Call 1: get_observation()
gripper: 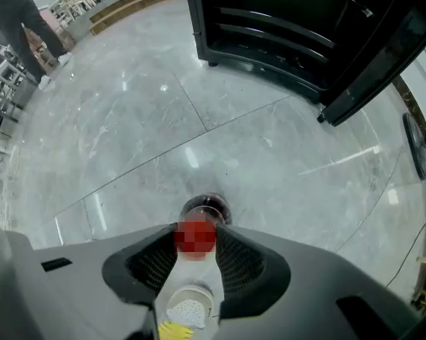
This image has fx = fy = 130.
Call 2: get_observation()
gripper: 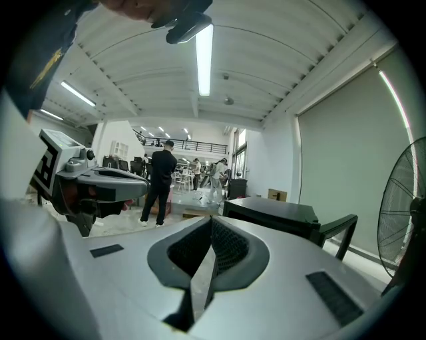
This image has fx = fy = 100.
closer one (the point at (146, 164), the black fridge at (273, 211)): black fridge at (273, 211)
